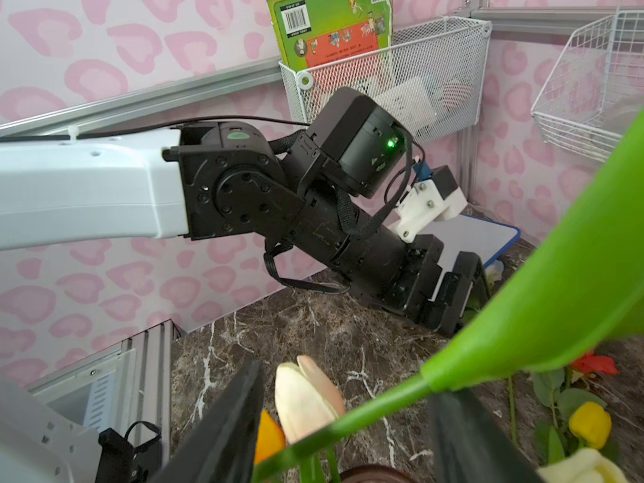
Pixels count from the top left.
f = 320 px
the yellow tulip at pixel [591, 420] distance (gripper tips) = 0.440 meters
